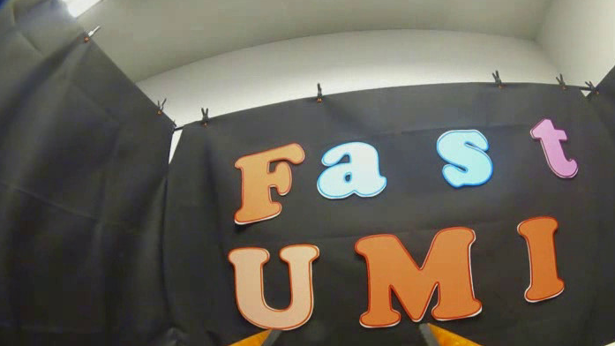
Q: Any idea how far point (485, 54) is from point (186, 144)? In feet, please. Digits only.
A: 8.6
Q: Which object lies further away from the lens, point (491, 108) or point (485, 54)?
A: point (485, 54)
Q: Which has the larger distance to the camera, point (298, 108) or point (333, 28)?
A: point (333, 28)
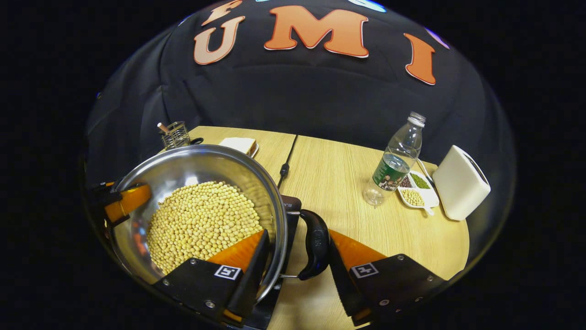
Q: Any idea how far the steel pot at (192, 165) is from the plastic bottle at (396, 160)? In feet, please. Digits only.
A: 1.1
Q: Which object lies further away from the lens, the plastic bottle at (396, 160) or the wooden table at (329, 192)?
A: wooden table
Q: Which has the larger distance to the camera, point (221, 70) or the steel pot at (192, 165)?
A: point (221, 70)
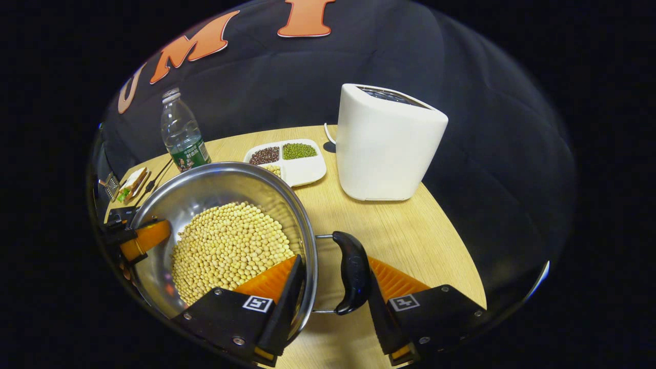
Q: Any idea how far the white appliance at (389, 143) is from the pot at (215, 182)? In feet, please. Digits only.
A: 0.7
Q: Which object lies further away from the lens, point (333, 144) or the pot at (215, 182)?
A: point (333, 144)
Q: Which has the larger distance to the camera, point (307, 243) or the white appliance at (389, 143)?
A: white appliance at (389, 143)
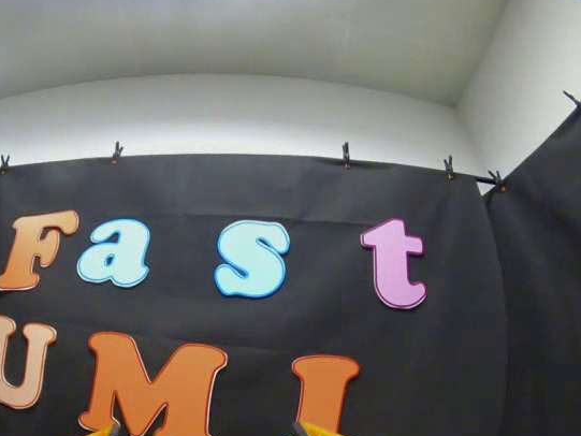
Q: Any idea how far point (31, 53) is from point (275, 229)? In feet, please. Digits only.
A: 9.0
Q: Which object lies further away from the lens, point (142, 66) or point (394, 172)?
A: point (142, 66)
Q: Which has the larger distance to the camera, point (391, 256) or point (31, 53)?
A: point (31, 53)
